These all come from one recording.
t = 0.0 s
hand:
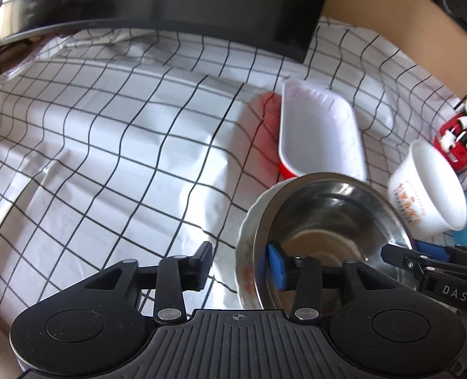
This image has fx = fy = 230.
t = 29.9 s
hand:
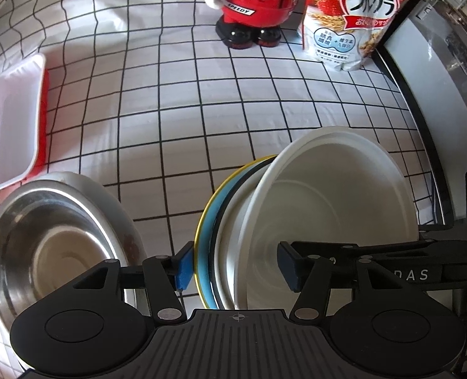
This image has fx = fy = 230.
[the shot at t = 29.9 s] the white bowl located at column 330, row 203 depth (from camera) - 0.165 meters
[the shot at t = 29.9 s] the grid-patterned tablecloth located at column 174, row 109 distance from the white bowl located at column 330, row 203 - 0.190 meters
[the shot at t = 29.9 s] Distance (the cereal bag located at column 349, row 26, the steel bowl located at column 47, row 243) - 0.430 meters
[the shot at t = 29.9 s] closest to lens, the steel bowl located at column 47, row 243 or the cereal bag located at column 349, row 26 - the steel bowl
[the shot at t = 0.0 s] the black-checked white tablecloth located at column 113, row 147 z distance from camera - 0.230 meters
